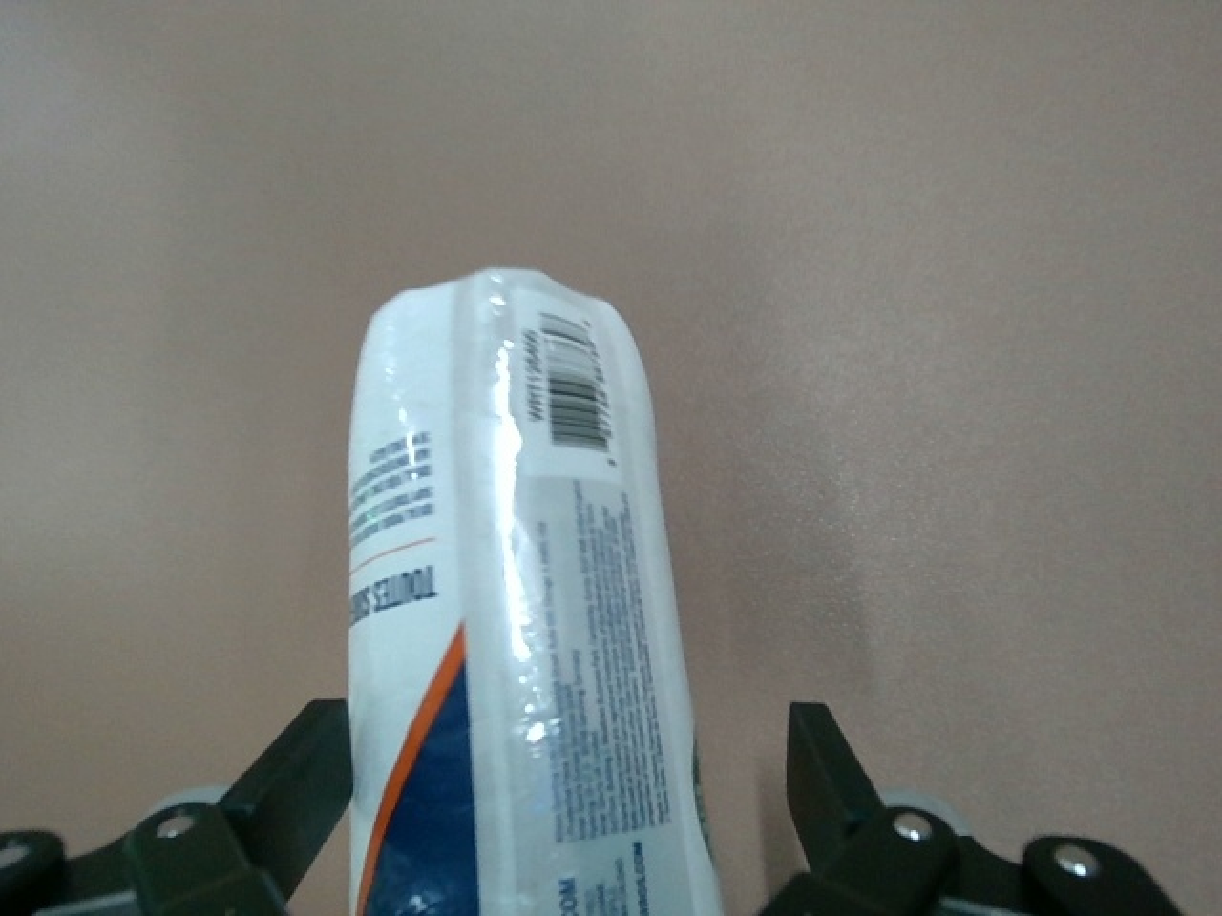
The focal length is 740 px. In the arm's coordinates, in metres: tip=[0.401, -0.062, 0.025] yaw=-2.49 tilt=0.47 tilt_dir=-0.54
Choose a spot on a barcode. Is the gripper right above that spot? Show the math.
Barcode: at (579, 411)
Where the gripper would land: (570, 745)
Error right in the picture ≈ 0.012 m
Error up in the picture ≈ 0.062 m
Picture right, in the arm's axes = (cos(yaw), sin(yaw)) = (cos(-2.49), sin(-2.49)) = (-0.795, -0.606)
Picture up, in the arm's axes = (-sin(yaw), cos(yaw)) = (0.606, -0.795)
Move = error right × picture right + error up × picture up = 0.012 × (-0.795, -0.606) + 0.062 × (0.606, -0.795) = (0.028, -0.057) m
Goal = tip + move = (0.401, -0.062) + (0.028, -0.057) = (0.429, -0.119) m
Distance to move = √(0.028² + (-0.057)²) = 0.064 m
Lined up (within 0.02 m)? 0.064 ≥ 0.02, so no
